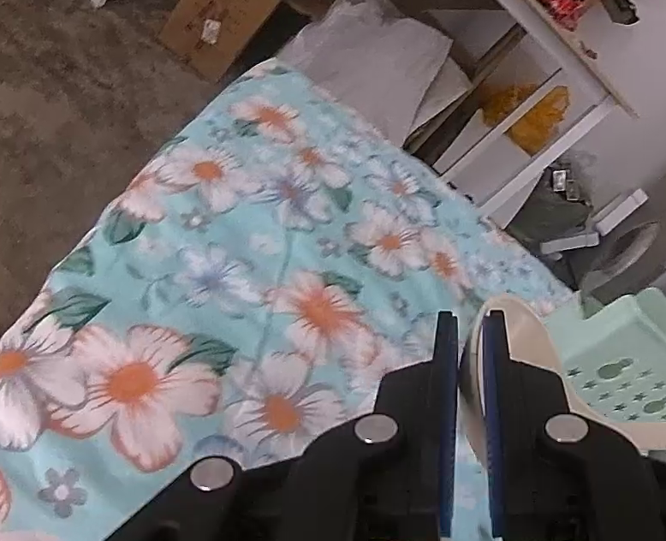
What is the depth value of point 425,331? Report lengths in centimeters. 33.9 cm
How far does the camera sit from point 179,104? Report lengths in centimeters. 118.0 cm
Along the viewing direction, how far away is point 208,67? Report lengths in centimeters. 130.1 cm
